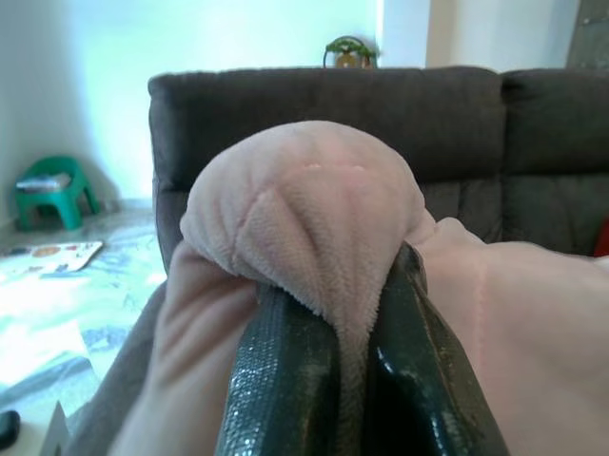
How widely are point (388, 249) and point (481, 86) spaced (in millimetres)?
793

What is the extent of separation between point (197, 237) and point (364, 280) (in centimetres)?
4.7

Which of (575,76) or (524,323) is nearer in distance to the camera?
(524,323)

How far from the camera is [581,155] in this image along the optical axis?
0.777m

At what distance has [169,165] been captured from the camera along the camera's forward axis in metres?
0.676

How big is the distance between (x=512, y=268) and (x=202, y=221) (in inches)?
3.36

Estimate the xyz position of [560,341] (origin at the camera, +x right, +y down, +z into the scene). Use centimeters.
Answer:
(6.4, 3.0, 9.6)

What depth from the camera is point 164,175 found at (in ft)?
2.247

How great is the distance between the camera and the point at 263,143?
82 mm

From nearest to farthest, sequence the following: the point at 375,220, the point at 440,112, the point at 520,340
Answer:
1. the point at 375,220
2. the point at 520,340
3. the point at 440,112

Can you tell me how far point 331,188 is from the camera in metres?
0.068

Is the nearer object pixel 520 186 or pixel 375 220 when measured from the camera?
pixel 375 220

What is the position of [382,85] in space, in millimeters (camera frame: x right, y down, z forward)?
(136, -254, 704)

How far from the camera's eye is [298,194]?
6.7 cm

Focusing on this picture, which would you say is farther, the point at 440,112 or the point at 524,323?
the point at 440,112

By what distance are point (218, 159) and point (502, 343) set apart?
8.4cm

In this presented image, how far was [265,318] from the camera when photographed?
62 mm

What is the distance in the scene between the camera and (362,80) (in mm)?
701

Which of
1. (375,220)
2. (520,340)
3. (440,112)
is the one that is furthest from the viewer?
(440,112)

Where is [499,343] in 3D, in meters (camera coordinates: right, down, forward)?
(0.048, 0.030, 0.096)

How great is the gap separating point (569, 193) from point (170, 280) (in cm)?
89.5

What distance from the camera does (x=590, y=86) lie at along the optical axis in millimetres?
760

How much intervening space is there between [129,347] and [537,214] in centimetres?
78.0
